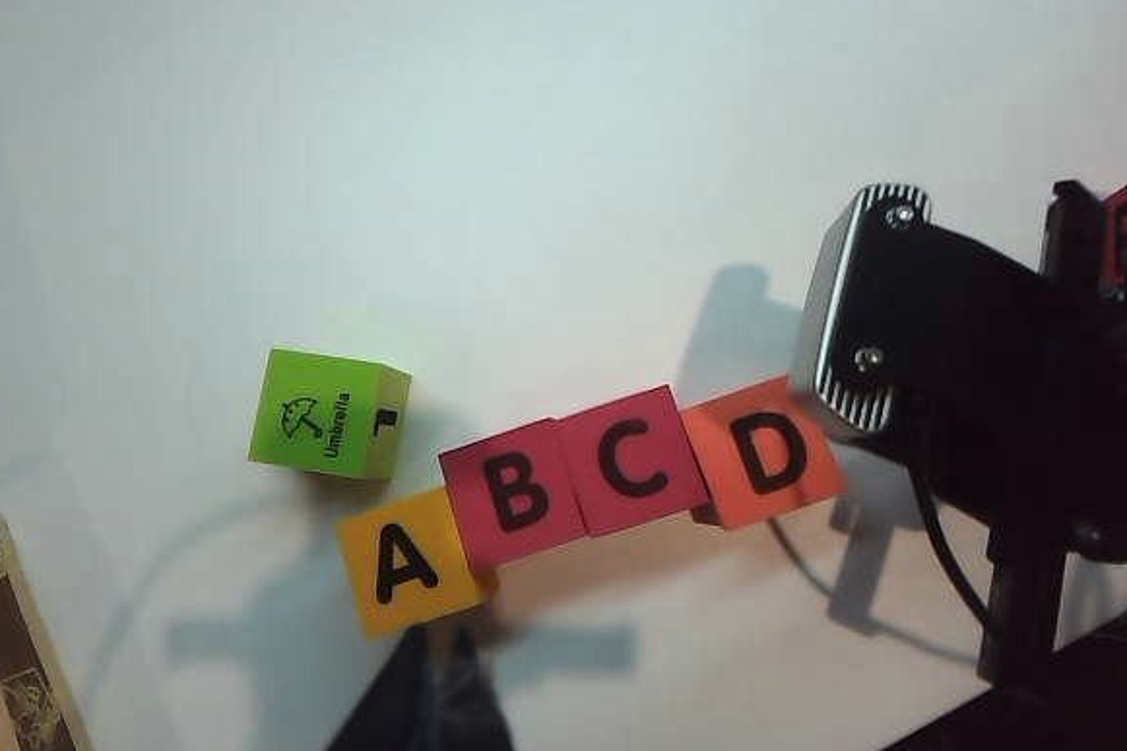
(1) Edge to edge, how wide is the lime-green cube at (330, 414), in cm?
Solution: 7
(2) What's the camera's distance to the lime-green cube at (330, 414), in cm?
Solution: 38
